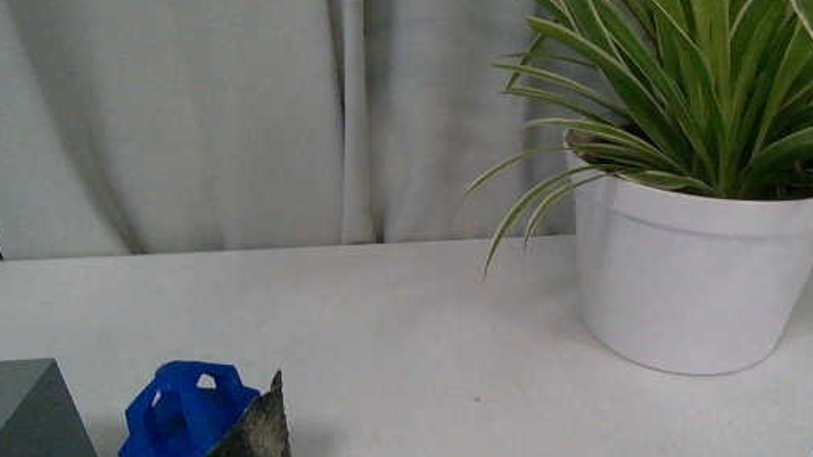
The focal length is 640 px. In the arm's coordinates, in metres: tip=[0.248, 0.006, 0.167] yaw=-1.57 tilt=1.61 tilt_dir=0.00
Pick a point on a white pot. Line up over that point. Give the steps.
White pot: at (697, 266)
Going straight down, the gripper lands: below the image
Gap right in the image ≈ 0.108 m
Gap up in the image ≈ 0.245 m
Image right, in the arm's axes = (cos(yaw), sin(yaw)) = (cos(-1.57), sin(-1.57)) = (0.001, -1.000)
Image up, in the arm's axes = (-sin(yaw), cos(yaw)) = (1.000, 0.001)
Move = gap right · image right + gap up · image up = 0.108 · (0.001, -1.000) + 0.245 · (1.000, 0.001) = (0.245, -0.108) m
Target = tip + move = (0.248, 0.006) + (0.245, -0.108) = (0.493, -0.102) m
Length of the move = √(0.245² + (-0.108)²) = 0.268 m
Lined up already (within 0.02 m)? 0.268 ≥ 0.02, so no
